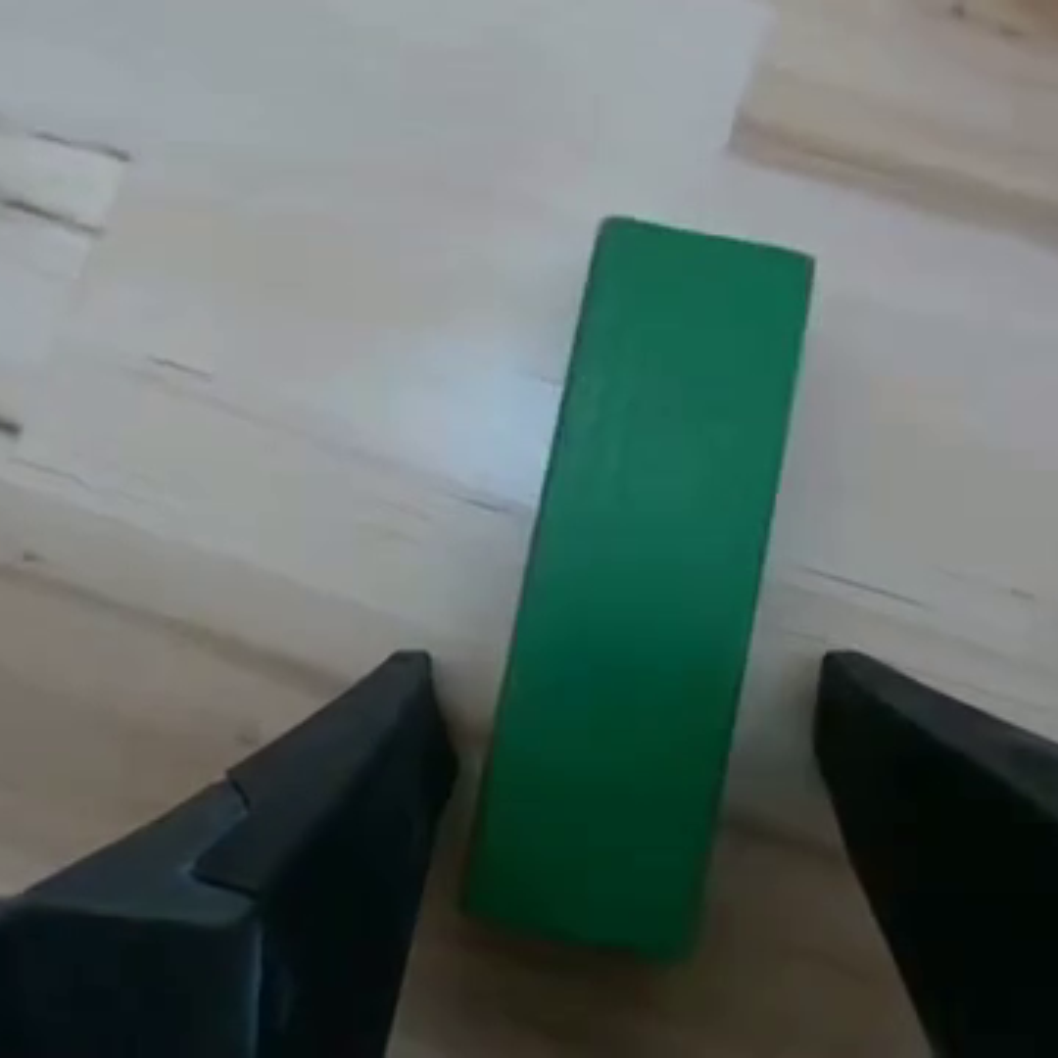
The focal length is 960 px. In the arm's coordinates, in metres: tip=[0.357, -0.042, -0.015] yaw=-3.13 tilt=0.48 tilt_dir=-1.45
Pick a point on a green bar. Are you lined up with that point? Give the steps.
Green bar: at (648, 601)
Going straight down, the gripper lands at: (649, 698)
Error right in the image: about -0.001 m
Error up in the image: about 0.009 m
Image right, in the arm's axes = (cos(yaw), sin(yaw)) = (cos(-3.13), sin(-3.13)) = (-1.000, -0.012)
Image up, in the arm's axes = (-sin(yaw), cos(yaw)) = (0.012, -1.000)
Move = error right * image right + error up * image up = -0.001 * (-1.000, -0.012) + 0.009 * (0.012, -1.000) = (0.001, -0.009) m
New position = tip + move = (0.357, -0.042) + (0.001, -0.009) = (0.358, -0.051) m
Length of the move = sqrt(0.001^2 + (-0.009)^2) = 0.009 m
Lined up (within 0.02 m)? 0.009 < 0.02, so yes
